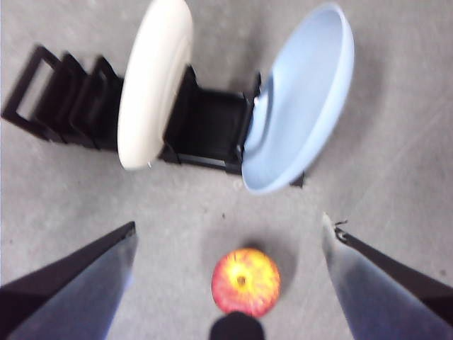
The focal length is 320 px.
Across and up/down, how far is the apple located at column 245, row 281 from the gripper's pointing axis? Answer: 0.014 m right, then 0.146 m down.
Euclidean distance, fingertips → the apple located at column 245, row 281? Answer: 0.202 m.
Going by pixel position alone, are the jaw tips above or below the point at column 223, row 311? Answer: Above.
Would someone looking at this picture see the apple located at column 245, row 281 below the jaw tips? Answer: Yes.
